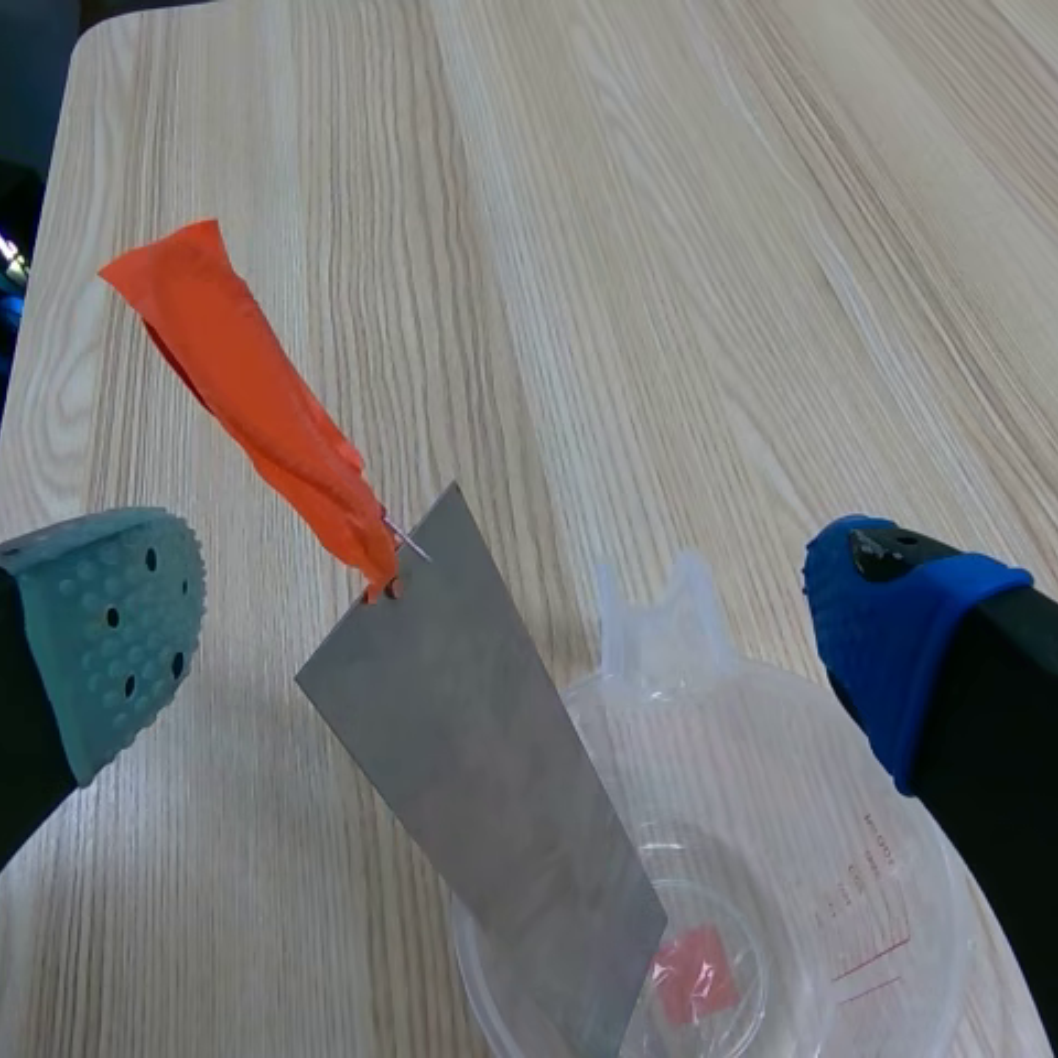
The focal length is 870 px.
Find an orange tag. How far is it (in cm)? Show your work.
Position in the image: (201, 314)
Endpoints: (153, 242), (396, 554)
Span in pixels = √((396 - 153)² + (554 - 242)²) = 395 px
Real span ≈ 5.0 cm
Distance = focal length · real span / span in pixels = 870 · 5.0 / 395 = 11.0 cm
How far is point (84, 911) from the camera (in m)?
0.23
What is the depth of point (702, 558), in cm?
29.3
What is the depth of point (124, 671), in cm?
10.3
